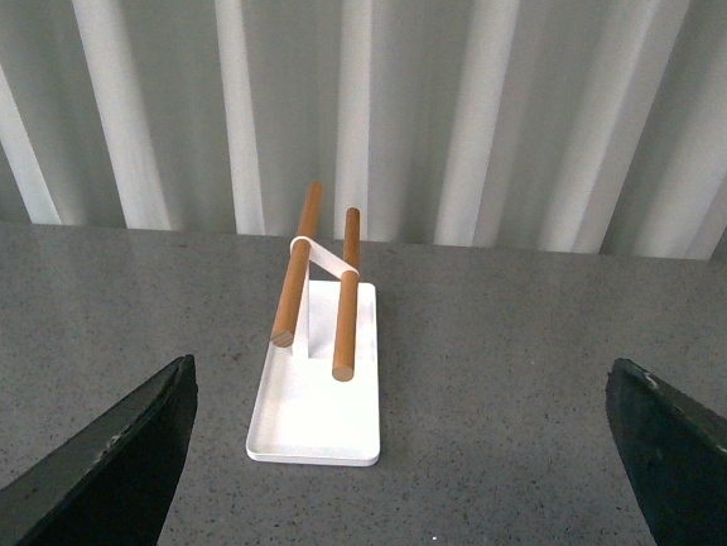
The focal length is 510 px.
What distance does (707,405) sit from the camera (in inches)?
19.09

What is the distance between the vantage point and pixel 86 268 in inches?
24.67

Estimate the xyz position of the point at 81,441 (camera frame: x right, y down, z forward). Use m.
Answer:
(-0.041, 0.025, 0.072)

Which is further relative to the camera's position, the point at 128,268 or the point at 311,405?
the point at 128,268

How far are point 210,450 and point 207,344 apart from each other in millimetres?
135

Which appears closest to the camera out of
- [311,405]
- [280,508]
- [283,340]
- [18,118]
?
[283,340]

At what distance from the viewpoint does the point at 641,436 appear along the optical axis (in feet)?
0.29

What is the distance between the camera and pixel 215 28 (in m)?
0.58

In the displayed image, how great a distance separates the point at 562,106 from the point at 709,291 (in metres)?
0.31

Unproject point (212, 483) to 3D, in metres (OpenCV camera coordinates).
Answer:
(-0.116, 0.161, 0.382)

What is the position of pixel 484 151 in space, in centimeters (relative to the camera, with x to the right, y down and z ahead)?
(15.1, -15.3, 63.7)

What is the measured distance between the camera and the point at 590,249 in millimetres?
737

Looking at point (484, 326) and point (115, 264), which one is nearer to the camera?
point (484, 326)

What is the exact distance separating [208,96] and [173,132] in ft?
0.23

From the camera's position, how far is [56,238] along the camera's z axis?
2.259ft

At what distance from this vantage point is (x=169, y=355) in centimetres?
49.8

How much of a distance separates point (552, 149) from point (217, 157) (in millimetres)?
446

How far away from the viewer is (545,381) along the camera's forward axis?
49.7 cm

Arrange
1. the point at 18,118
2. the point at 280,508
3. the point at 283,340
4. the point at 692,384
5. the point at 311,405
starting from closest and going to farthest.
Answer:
the point at 283,340
the point at 280,508
the point at 311,405
the point at 692,384
the point at 18,118

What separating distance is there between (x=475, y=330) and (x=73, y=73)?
58.2cm

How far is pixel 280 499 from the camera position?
373 millimetres

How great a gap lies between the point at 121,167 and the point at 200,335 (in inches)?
11.19

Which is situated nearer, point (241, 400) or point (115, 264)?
point (241, 400)
